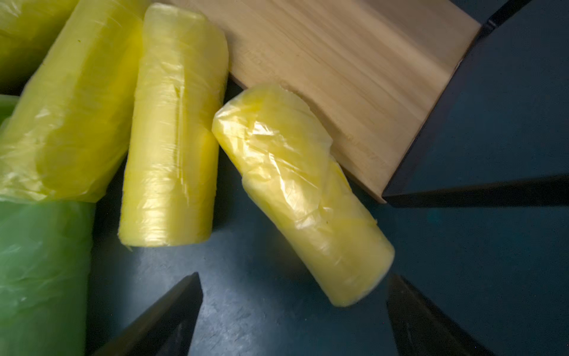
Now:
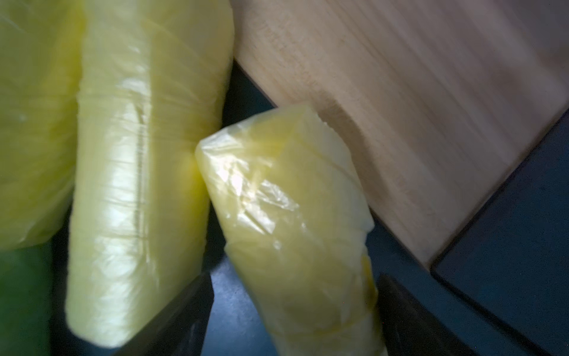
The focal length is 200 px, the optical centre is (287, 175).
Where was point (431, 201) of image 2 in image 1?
[373, 148]
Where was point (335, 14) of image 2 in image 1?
[291, 41]
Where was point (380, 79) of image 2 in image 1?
[325, 75]
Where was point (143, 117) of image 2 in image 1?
[179, 93]
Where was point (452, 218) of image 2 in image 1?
[390, 159]
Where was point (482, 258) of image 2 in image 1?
[421, 189]
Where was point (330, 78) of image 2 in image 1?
[293, 77]
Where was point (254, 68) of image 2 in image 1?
[242, 76]
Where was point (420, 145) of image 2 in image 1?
[359, 113]
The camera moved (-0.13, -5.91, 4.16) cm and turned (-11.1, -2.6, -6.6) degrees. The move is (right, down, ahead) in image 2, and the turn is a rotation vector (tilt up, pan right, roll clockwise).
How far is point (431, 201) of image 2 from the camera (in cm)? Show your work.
In image 1: (373, 148)
Lens distortion: small
Without the rotation = (373, 148) rotated by (11.1, 2.6, 6.6) degrees = (393, 118)
Shift in y = 118 - 201 = -83 px
Pixels from centre = 118 - 175 = -57 px
Depth = (focal length * move down - pixels from centre * move ahead) / shift = (200 * (-5.91) - (-57) * 4.16) / (-83) = (-1182 - (-237.12)) / (-83) = -944.88 / (-83) = 11.4 cm
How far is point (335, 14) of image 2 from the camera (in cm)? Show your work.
In image 1: (291, 41)
Lens distortion: small, but non-square pixels can throw off triangulation
Depth: about 11.5 cm
